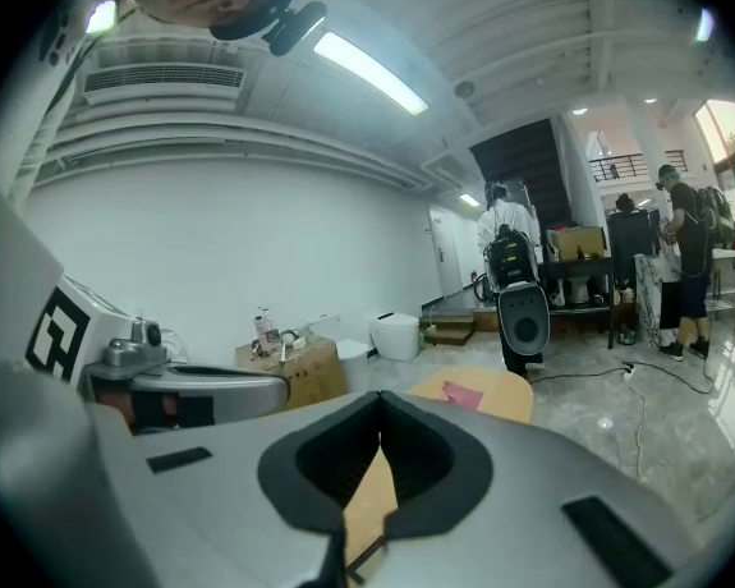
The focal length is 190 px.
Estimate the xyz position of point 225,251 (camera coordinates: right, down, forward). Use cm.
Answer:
(-124.7, -38.0, 148.4)

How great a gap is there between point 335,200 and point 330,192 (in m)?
0.116

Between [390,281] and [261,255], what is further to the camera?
[390,281]

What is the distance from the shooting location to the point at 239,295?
1542 millimetres

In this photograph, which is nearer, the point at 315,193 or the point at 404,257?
the point at 315,193

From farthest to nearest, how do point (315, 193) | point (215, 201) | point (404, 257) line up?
1. point (404, 257)
2. point (315, 193)
3. point (215, 201)

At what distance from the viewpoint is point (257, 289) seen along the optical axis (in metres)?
1.648

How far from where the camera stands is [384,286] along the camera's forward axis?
270.6 centimetres

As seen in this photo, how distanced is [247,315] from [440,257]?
3673mm

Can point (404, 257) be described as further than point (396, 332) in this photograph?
Yes

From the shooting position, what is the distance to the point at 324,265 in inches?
83.30

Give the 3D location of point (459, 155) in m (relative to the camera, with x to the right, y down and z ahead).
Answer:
(1.411, -2.202, 2.472)

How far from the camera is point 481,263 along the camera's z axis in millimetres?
5873

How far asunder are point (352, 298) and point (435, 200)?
3.386 meters

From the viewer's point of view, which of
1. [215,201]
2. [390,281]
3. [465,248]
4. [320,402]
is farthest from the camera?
[465,248]

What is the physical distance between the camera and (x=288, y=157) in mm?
1794

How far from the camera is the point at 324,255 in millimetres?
2122

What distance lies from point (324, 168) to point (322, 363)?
230.9cm

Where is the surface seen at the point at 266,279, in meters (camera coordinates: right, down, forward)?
(-0.945, -0.140, 1.707)

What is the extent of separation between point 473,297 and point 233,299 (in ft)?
12.325

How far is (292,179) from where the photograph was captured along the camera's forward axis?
192.3 cm

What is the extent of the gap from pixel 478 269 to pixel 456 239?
5.698ft

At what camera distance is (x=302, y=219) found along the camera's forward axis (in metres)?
1.982
